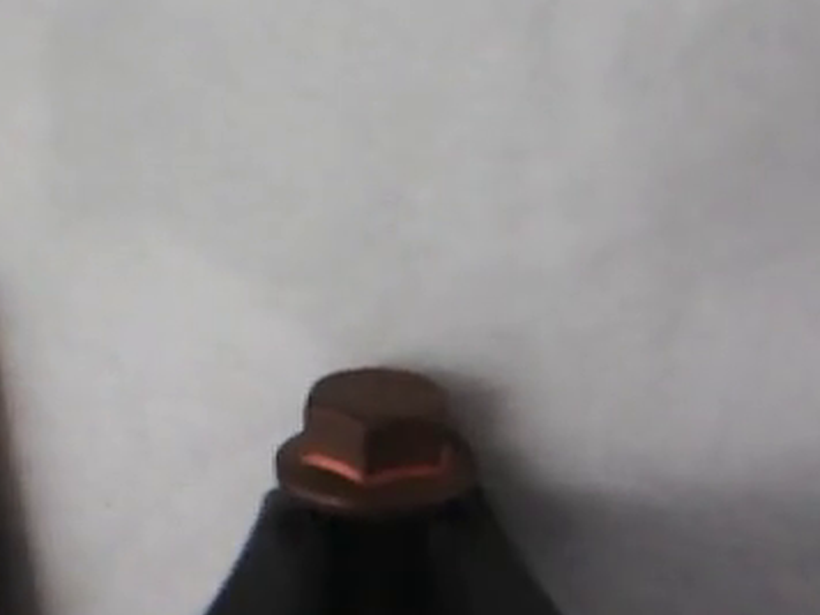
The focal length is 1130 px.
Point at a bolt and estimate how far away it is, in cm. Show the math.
Location: (374, 434)
Edges: (289, 441), (466, 441)
Apparent size = 466 - 289 = 177 px
True size ≈ 1.7 cm
Depth = focal length · true size / apparent size = 1130 · 1.7 / 177 = 10.9 cm
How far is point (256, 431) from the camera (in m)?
0.121
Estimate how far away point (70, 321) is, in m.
0.128
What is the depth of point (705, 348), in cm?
10.3
